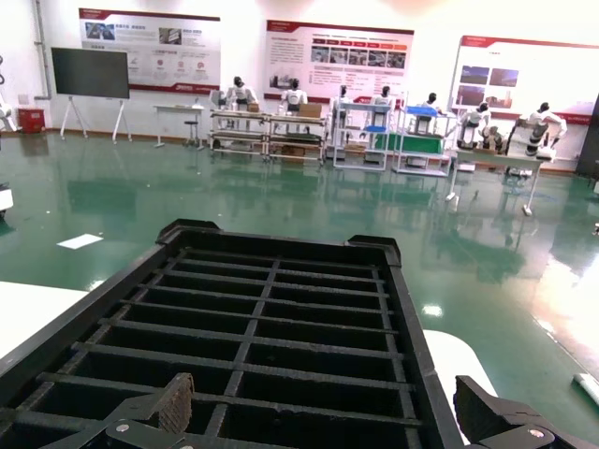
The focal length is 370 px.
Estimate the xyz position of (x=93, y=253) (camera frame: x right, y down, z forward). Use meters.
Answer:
(-1.427, 0.186, 2.494)

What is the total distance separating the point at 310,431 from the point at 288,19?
24.766ft

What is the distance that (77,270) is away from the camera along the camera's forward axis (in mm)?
2251

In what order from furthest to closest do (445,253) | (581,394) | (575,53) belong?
(575,53) > (445,253) > (581,394)

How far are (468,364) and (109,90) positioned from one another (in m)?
8.00

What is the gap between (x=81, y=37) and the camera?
6968 millimetres

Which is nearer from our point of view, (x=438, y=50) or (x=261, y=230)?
(x=261, y=230)

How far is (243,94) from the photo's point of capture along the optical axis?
271.39 inches

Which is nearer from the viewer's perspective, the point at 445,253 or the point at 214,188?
the point at 445,253

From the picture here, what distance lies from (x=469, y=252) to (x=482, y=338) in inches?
55.57

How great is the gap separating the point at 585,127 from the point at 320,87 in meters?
4.85

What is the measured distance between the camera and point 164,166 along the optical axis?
5.68 meters

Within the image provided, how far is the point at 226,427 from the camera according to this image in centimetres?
26.3

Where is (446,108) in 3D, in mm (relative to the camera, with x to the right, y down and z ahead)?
(2646, -2164, 6636)

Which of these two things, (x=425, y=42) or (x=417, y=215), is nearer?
(x=417, y=215)

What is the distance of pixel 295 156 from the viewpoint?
6925 mm

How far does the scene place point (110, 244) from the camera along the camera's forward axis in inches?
105.36

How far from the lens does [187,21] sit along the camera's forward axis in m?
6.82

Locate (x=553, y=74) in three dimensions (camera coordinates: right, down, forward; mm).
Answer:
(4338, -2626, 6234)

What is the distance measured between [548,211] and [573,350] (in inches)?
142.96

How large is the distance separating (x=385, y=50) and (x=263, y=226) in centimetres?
492.4

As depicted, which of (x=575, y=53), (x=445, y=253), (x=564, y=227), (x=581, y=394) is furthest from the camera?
(x=575, y=53)

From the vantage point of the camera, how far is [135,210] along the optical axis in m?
3.52
